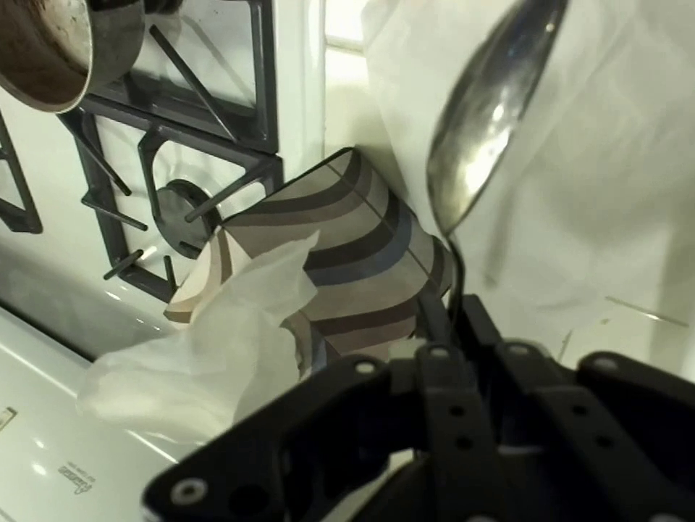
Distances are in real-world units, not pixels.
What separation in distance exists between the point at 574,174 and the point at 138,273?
20.17 inches

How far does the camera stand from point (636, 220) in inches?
11.23

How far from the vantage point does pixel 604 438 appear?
0.09m

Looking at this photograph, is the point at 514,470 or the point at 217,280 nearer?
the point at 514,470

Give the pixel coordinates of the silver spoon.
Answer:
(494, 120)

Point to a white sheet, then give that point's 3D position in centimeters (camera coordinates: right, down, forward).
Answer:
(614, 167), at (14.1, -4.9, 27.9)

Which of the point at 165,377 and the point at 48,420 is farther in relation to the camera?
the point at 48,420

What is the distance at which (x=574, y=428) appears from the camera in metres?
0.09

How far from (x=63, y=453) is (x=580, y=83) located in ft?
1.67

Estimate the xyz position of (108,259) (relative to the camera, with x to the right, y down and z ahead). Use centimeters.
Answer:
(-29.2, -0.2, 65.3)

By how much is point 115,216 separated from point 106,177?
0.04m

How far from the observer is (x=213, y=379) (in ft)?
0.56

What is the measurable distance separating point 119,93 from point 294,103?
184mm

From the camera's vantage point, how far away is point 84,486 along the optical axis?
462mm

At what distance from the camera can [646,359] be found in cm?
32.0

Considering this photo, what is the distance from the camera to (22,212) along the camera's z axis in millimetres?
717

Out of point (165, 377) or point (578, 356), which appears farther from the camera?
point (578, 356)

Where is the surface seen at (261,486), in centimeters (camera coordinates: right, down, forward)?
(-1.4, 3.7, 8.7)

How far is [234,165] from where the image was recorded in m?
0.47
